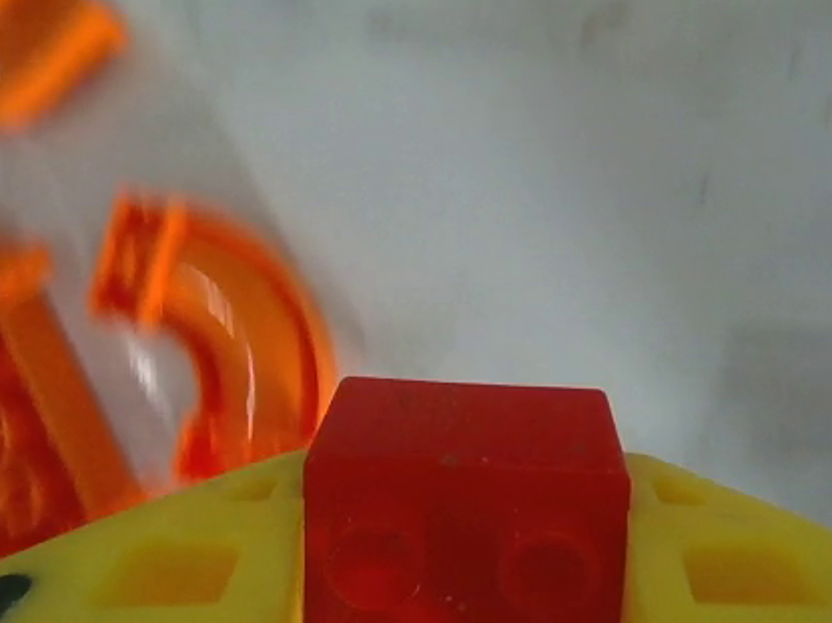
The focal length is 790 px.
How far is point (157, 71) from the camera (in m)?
0.219
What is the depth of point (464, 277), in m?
0.199
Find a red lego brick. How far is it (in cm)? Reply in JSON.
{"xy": [468, 501], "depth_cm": 7.5}
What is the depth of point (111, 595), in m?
0.068
